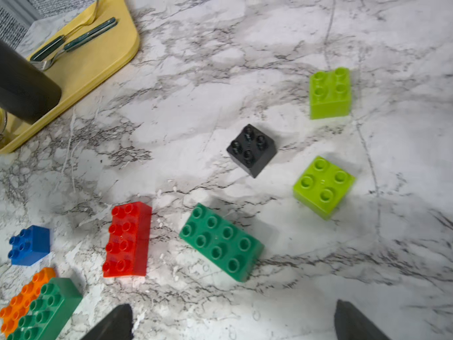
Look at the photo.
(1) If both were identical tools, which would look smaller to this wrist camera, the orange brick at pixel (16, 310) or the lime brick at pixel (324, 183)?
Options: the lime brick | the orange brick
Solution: the orange brick
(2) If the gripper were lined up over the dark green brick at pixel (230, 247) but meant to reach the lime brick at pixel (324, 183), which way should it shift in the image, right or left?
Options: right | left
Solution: right
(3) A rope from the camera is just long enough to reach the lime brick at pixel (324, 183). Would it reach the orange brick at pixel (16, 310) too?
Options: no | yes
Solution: no
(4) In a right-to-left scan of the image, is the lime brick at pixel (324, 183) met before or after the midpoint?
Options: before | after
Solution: before
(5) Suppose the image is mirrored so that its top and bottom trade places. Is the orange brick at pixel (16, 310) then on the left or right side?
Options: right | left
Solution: left
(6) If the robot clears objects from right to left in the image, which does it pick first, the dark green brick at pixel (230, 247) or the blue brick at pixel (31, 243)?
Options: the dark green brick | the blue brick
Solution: the dark green brick
